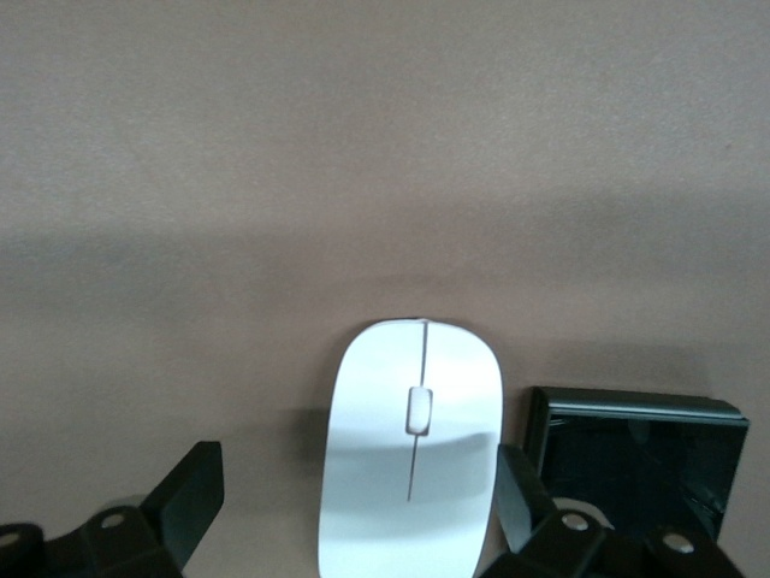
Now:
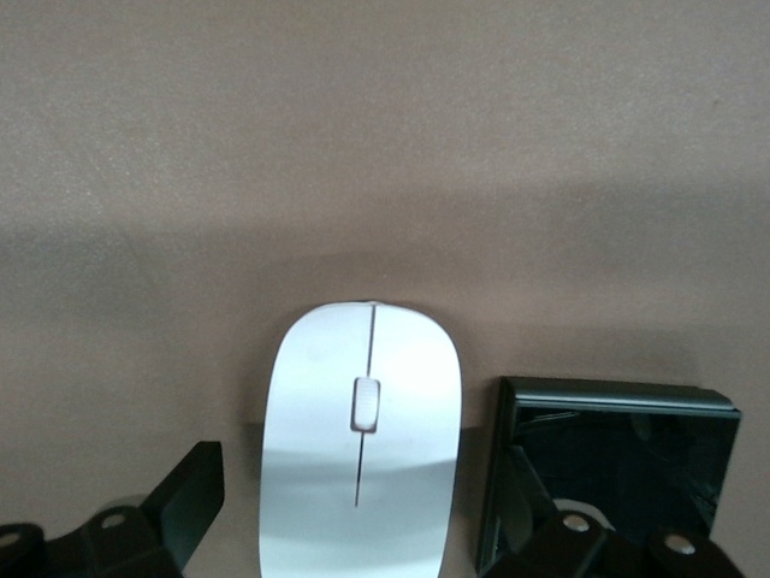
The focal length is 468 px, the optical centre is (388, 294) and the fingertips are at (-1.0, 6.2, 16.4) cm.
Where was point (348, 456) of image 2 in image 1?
[402, 456]
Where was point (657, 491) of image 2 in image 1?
[673, 492]
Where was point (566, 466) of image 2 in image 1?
[591, 468]
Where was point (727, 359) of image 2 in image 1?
[736, 373]
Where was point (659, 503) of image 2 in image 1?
[675, 503]
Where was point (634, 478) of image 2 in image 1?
[653, 480]
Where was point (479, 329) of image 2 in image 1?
[515, 343]
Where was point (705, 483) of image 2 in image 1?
[717, 486]
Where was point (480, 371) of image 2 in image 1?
[515, 381]
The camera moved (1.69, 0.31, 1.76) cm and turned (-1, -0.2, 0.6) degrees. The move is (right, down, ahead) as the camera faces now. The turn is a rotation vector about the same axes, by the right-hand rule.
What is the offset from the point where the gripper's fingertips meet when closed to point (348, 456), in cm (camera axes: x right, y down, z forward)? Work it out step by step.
In image 1: (402, 456)
Lens distortion: small
Corrected for the turn = (402, 456) rotated by (1, 0.2, -0.6) degrees = (405, 447)
Disparity in x = 405 - 348 = 57 px
Pixels from centre = 405 - 388 = 17 px
Depth = (focal length × move right - pixels from centre × move ahead) / disparity = (468 × 1.69 - 17 × 1.76) / 57 = (790.92 - 29.92) / 57 = 761 / 57 = 13.4 cm
Right of the camera = (x - centre x) × depth / focal length = (348 - 388) × 13.4 / 468 = -1.1 cm
Down from the camera = (y - centre y) × depth / focal length = (456 - 294) × 13.4 / 468 = 4.6 cm
From the fingertips = (right, down, depth) - fingertips = (-1.1, 4.6, 13.4) - (-1.0, 6.2, 16.4) = (-0.1, -1.6, -3.0) cm
Would the fingertips close on that exact spot? no
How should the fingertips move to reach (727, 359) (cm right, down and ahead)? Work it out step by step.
In image 1: (736, 373)
Lens distortion: small, but the shift is too small to rely on once the turn is undone
Estimated depth ≈ 15.2 cm
Right of the camera = (x - centre x) × depth / focal length = (727 - 388) × 15.2 / 468 = 11.0 cm
Down from the camera = (y - centre y) × depth / focal length = (359 - 294) × 15.2 / 468 = 2.1 cm
From the fingertips = (right, down, depth) - fingertips = (11.0, 2.1, 15.2) - (-1.0, 6.2, 16.4) = (12.0, -4.1, -1.2) cm
Would the fingertips close on that exact spot? no
